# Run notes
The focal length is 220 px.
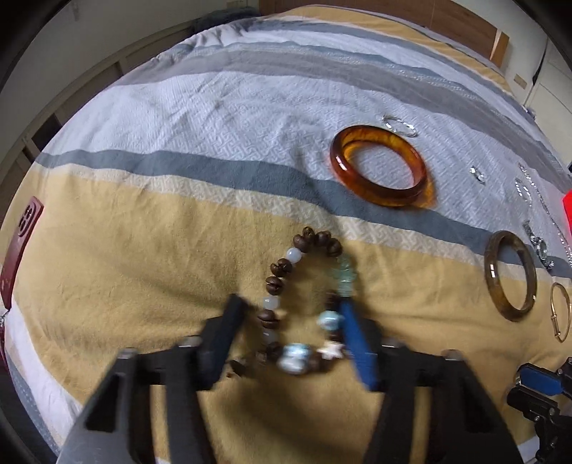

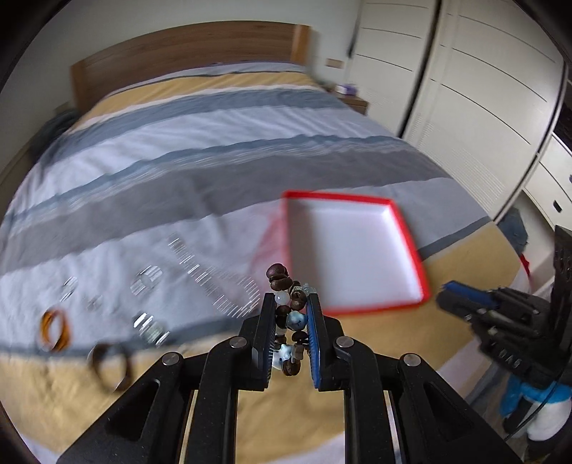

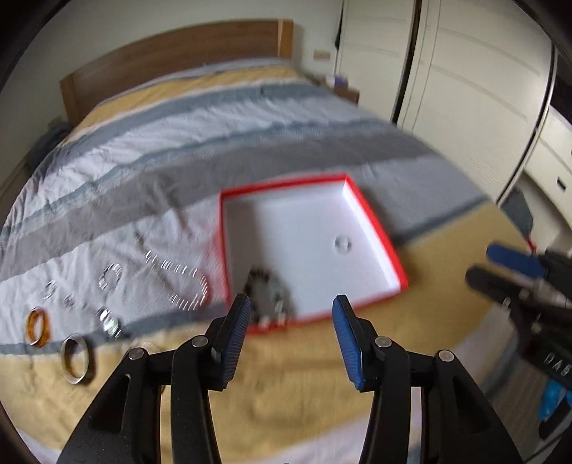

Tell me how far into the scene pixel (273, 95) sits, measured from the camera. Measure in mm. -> 819
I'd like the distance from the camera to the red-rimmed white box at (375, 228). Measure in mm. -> 286
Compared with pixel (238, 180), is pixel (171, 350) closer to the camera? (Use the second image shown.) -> yes
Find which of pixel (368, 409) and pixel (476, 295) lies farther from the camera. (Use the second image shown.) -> pixel (476, 295)
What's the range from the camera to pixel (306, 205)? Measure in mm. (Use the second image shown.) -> 378
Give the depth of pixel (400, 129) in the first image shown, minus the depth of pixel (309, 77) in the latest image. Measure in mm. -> -1389
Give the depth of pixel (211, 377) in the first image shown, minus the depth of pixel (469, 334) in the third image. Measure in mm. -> -154
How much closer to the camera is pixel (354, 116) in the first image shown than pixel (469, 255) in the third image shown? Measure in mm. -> 128
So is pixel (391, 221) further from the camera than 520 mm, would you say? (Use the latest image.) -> no
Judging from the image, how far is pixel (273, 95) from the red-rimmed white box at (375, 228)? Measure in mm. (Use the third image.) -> 854
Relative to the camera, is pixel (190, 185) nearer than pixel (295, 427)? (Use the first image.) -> no
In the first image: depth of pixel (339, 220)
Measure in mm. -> 123
